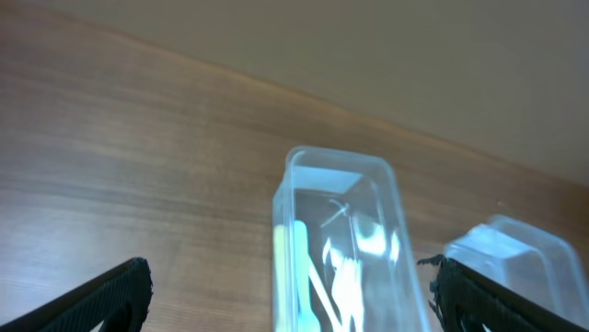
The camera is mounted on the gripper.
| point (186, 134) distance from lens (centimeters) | 40.3 |
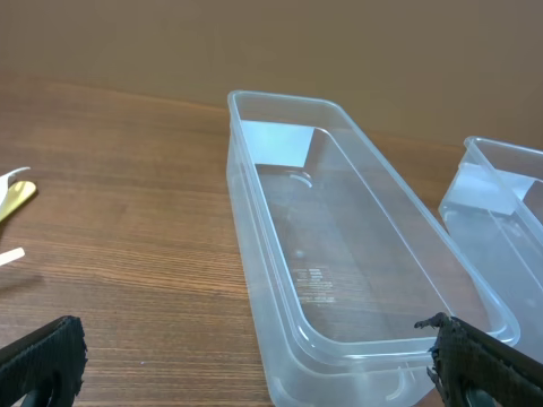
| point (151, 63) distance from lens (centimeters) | 55.7 |
